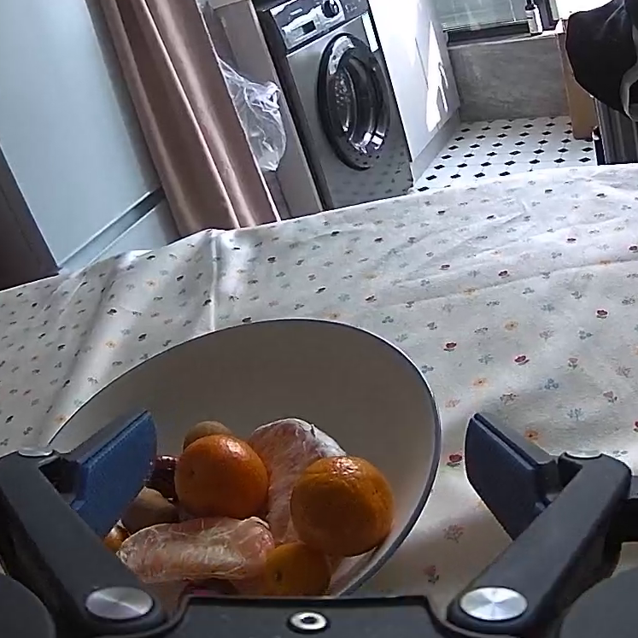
Input: Between the bowl at (330, 376) and the orange at (339, 500), which is further from where the shot was taken? Tell me briefly.
Output: Farther: the bowl
Input: Teleop here, how wide is the orange at (339, 500) so I can set the jaws (centimeters)? Tell me briefly.
Output: About 3.7 centimetres, judging by the image.
